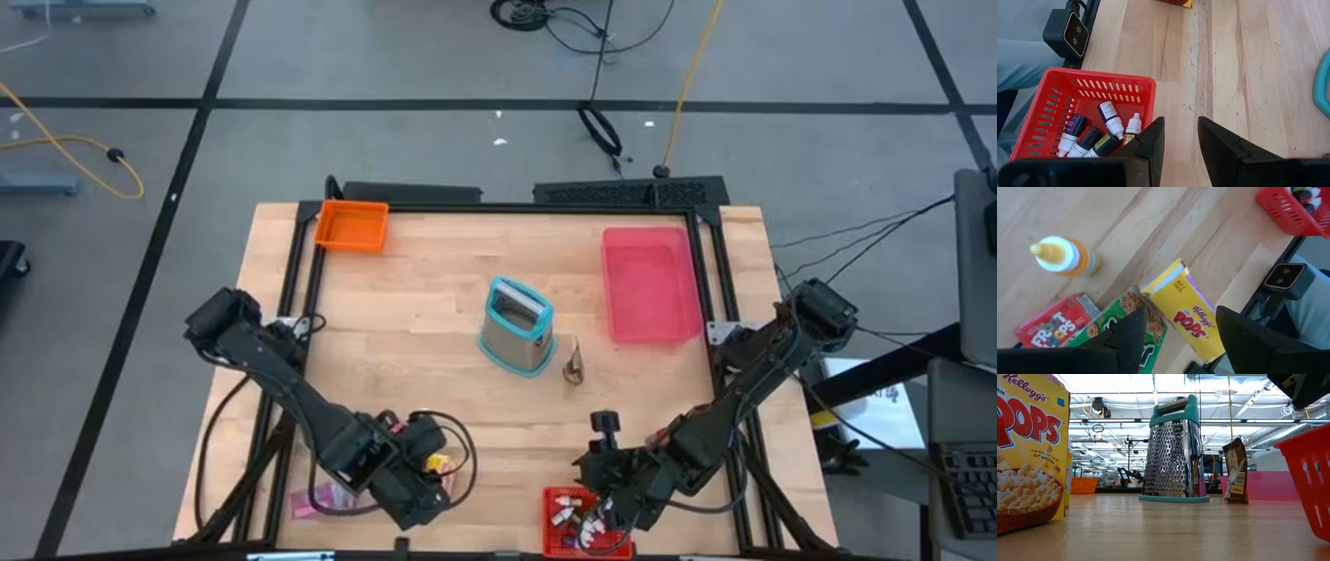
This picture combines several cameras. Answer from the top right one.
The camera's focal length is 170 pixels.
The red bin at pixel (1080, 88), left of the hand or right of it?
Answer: Left
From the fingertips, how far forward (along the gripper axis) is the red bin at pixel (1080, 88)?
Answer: 0.087 m
